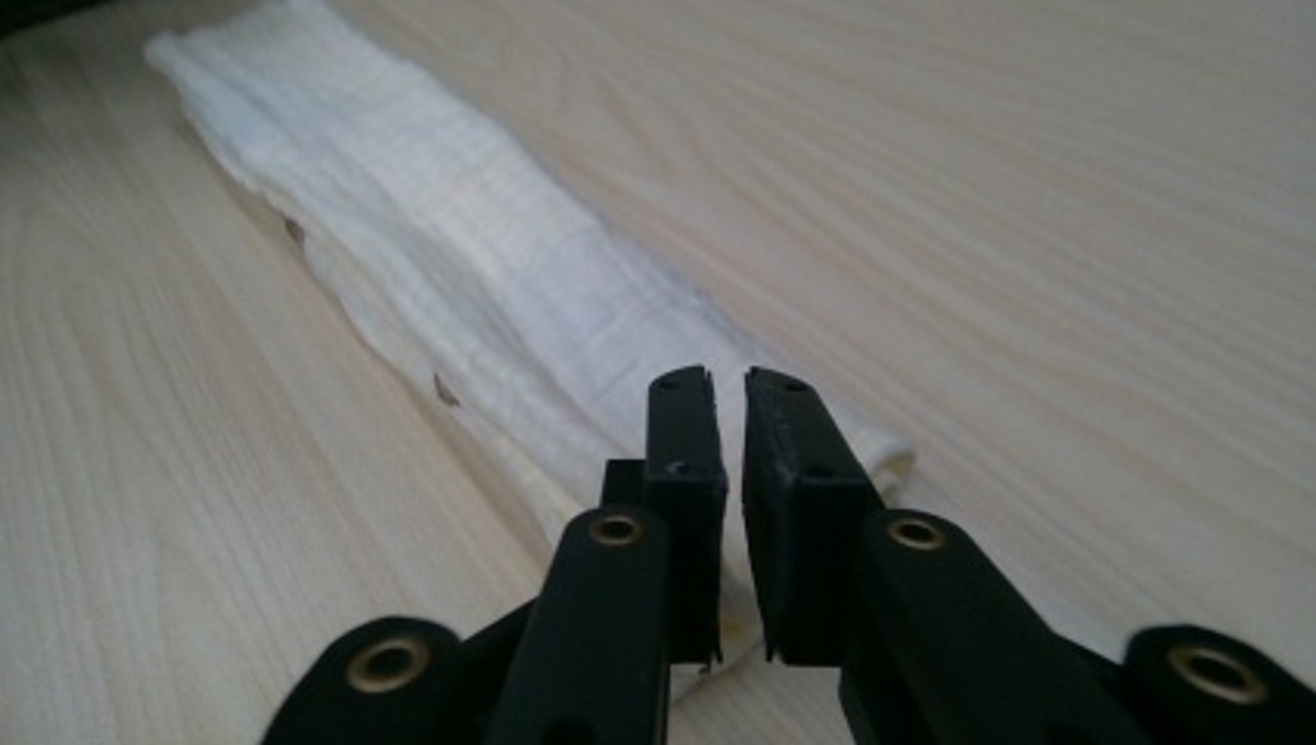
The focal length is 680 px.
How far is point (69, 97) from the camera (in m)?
0.275
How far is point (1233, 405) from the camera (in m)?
0.163
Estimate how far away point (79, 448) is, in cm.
17.5
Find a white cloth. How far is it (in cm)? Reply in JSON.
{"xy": [510, 302], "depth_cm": 18.0}
